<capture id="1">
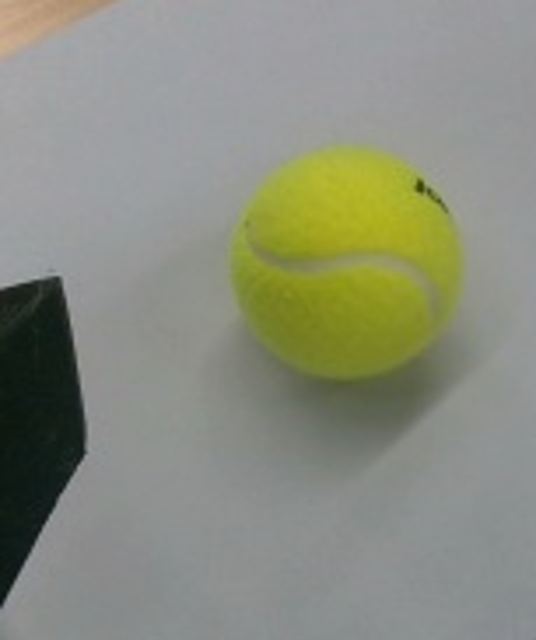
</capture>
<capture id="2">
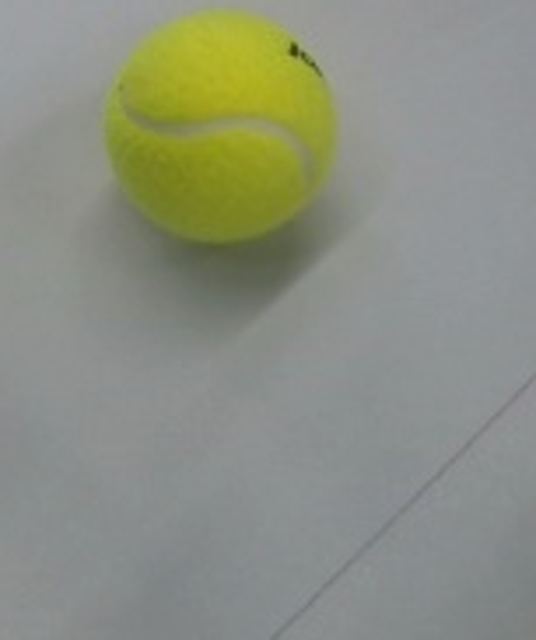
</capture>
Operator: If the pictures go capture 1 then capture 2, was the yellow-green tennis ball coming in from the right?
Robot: Yes
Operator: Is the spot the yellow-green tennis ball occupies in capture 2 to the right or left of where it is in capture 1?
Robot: Left
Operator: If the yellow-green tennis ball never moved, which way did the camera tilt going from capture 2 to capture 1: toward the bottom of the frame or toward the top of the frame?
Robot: Toward the top of the frame
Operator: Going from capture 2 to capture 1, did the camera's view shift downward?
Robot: No
